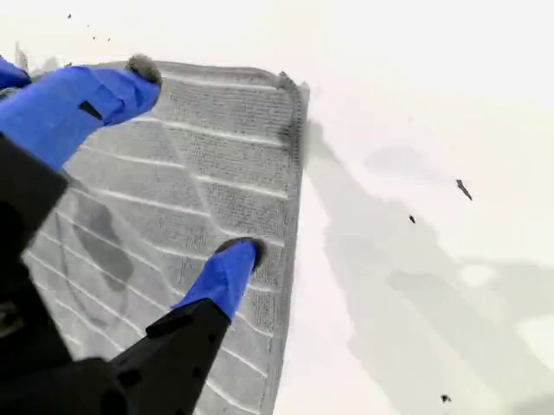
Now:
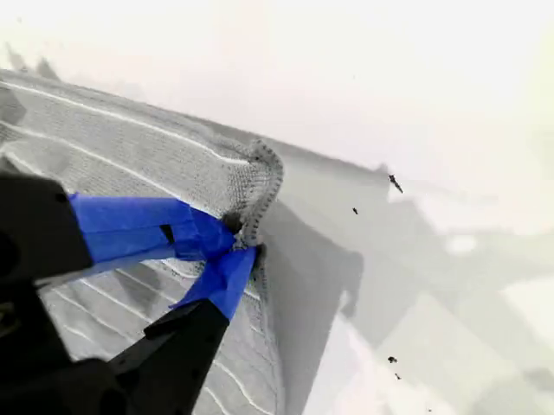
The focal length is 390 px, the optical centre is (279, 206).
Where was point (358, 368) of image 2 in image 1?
out of view
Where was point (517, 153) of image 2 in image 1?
out of view
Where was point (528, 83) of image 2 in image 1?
out of view
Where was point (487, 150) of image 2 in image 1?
out of view
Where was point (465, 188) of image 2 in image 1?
out of view
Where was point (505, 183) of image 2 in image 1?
out of view
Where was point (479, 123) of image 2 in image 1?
out of view
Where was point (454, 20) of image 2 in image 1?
out of view
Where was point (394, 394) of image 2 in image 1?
out of view
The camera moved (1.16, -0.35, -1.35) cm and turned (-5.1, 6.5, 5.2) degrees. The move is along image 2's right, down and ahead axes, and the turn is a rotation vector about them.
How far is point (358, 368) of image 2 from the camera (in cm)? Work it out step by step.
Same point in image 1: out of view, so can't triangulate
Estimated depth ≈ 18.6 cm
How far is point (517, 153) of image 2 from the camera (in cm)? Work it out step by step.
Same point in image 1: out of view, so can't triangulate
Estimated depth ≈ 11.9 cm
